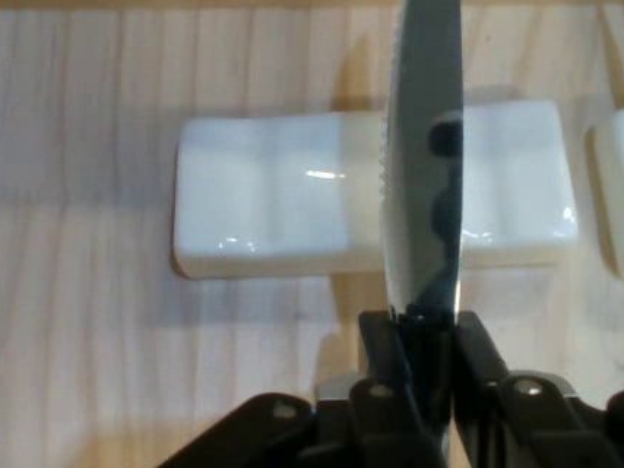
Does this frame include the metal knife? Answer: yes
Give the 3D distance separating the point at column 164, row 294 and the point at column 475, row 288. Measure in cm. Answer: The distance from the point at column 164, row 294 to the point at column 475, row 288 is 8.7 centimetres.
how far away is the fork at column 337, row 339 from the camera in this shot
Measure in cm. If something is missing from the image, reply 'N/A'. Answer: N/A
